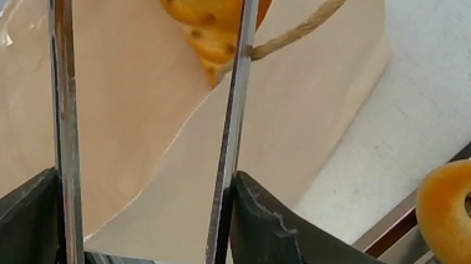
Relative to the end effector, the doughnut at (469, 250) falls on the right.
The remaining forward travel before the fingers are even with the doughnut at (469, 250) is 7.0 cm.
